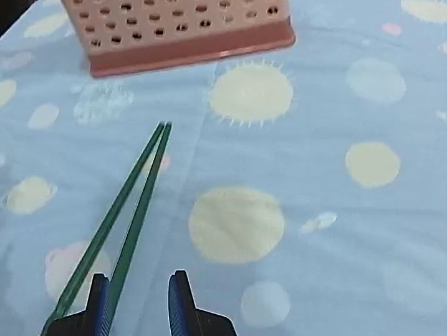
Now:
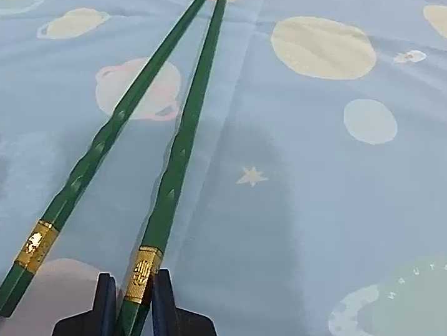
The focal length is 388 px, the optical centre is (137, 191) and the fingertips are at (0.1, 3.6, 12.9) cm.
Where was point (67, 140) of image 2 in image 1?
[25, 321]
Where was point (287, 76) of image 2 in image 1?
[198, 262]
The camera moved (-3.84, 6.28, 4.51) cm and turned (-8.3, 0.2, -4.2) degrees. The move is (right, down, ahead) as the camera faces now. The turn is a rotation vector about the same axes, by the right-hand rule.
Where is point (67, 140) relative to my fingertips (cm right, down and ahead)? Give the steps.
Same point in image 1: (25, 321)
Lens distortion: too large to triangulate
Depth by eye ≈ 17.3 cm
Right of the camera = (x − centre x) × depth ÷ focal length = (67 − 137) × 17.3 ÷ 388 = -3.1 cm
Down from the camera = (y − centre y) × depth ÷ focal length = (140 − 191) × 17.3 ÷ 388 = -2.3 cm
From the fingertips = (right, down, depth) − fingertips = (-3.1, -2.3, 17.3) − (0.1, 3.6, 12.9) = (-3.2, -5.9, 4.4) cm
Would the fingertips close on that exact spot? no
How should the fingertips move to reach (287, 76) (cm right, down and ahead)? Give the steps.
Same point in image 1: (198, 262)
Lens distortion: too large to triangulate
Depth by eye ≈ 16.0 cm
Right of the camera ≈ 6.8 cm
Down from the camera ≈ -5.2 cm
From the fingertips = (right, down, depth) − fingertips = (6.8, -5.2, 16.0) − (0.1, 3.6, 12.9) = (6.7, -8.8, 3.1) cm
Would the fingertips close on that exact spot? no
